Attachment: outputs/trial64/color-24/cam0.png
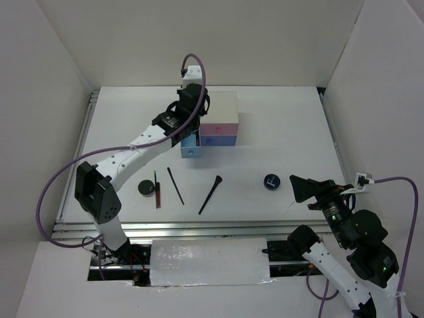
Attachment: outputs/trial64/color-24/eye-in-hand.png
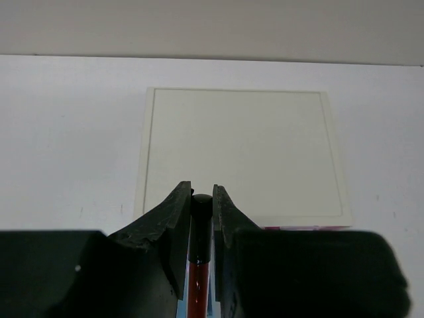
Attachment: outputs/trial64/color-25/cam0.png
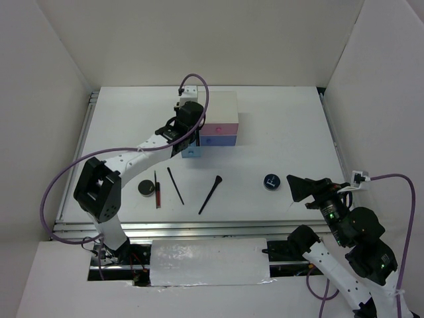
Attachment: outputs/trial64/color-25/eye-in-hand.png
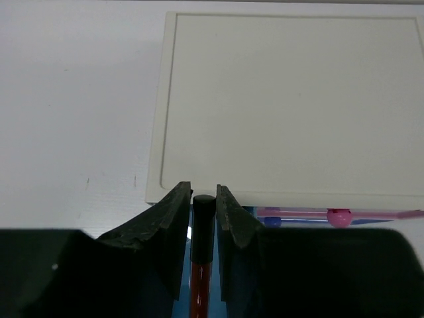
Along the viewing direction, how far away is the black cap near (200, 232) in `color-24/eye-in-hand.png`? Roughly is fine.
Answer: Roughly 14 centimetres.
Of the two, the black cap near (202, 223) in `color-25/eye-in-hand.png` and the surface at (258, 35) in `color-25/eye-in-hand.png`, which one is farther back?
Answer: The surface at (258, 35) in `color-25/eye-in-hand.png`.
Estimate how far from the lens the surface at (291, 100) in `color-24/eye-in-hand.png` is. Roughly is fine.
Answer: Roughly 32 centimetres.
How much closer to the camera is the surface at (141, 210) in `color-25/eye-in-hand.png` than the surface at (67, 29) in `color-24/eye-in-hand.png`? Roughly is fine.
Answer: 15 centimetres.
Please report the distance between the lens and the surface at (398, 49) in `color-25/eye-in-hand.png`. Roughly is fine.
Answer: Roughly 22 centimetres.
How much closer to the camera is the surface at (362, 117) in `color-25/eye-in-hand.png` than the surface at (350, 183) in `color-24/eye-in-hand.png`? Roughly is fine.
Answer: 26 centimetres.
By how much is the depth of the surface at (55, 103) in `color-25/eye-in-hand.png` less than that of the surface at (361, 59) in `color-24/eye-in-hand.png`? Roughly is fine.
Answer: 17 centimetres.
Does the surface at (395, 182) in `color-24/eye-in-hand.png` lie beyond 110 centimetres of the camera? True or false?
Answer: False.
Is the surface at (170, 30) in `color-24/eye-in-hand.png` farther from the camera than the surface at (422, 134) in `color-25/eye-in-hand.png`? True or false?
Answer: True.
